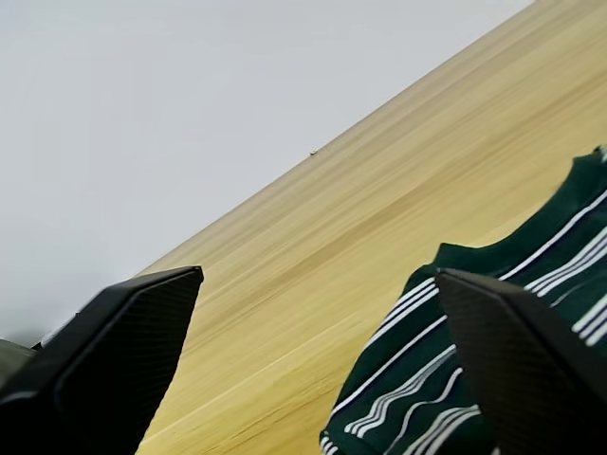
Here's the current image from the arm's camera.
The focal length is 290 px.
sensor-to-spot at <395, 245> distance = 0.27m
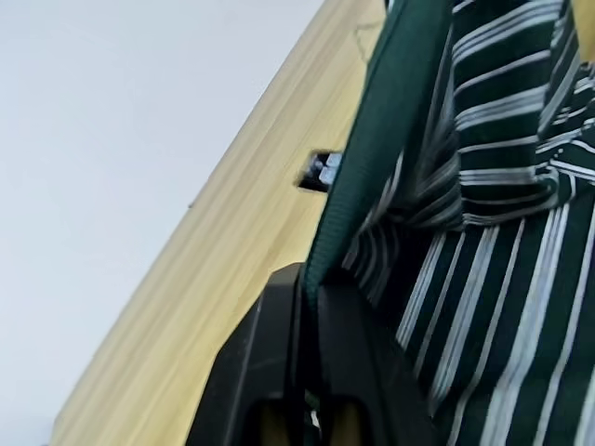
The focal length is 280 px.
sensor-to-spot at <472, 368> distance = 0.16m
